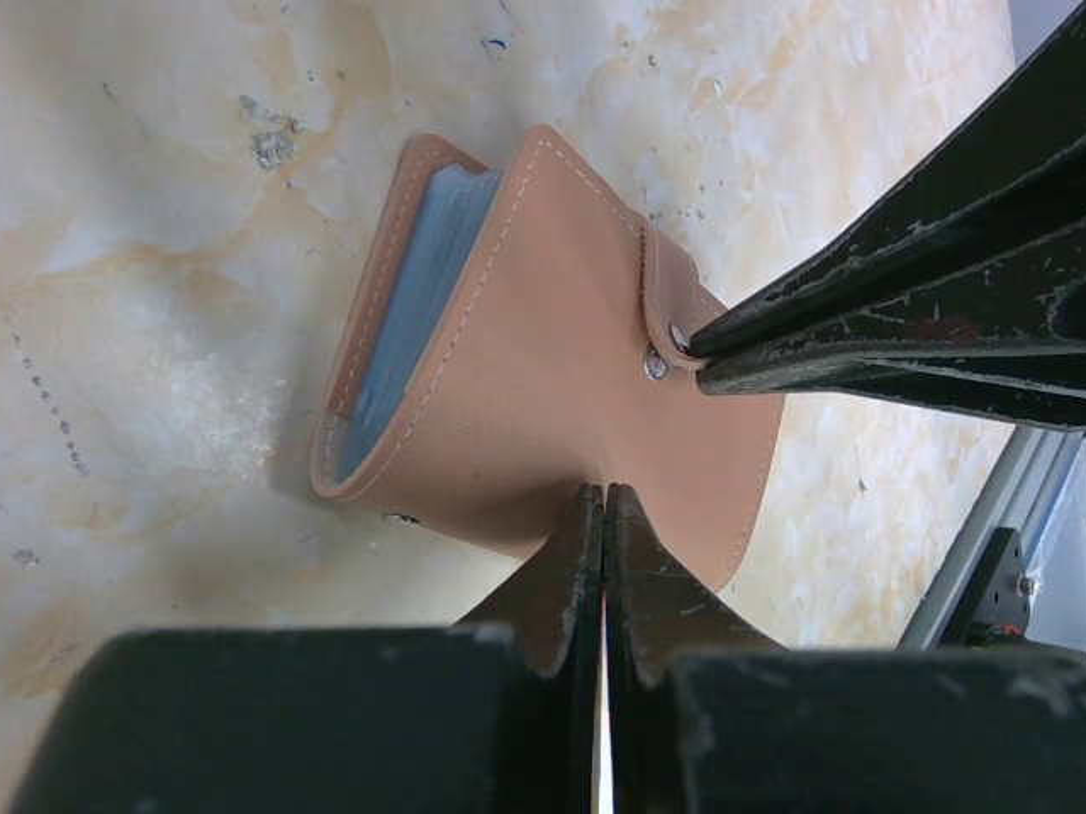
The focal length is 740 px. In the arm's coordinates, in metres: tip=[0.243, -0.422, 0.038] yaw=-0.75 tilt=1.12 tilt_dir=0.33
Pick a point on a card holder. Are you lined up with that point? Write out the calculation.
Card holder: pixel (548, 399)
Where the gripper would land if it went straight down: (524, 495)
Error right in the picture ~ -0.017 m, after correcting for the viewing angle (in raw pixels, the point is right of the landing spot)
Error up in the picture ~ 0.020 m
Picture right, in the arm's axes = (cos(yaw), sin(yaw)) = (cos(-0.75), sin(-0.75)) = (0.732, -0.682)
Picture up, in the arm's axes = (-sin(yaw), cos(yaw)) = (0.682, 0.732)
Move = error right * picture right + error up * picture up = -0.017 * (0.732, -0.682) + 0.020 * (0.682, 0.732) = (0.001, 0.026) m
New position = tip + move = (0.243, -0.422) + (0.001, 0.026) = (0.244, -0.396) m
Distance to move = sqrt(0.001**2 + 0.026**2) = 0.026 m
Lined up (within 0.02 m)? 0.026 >= 0.02, so no
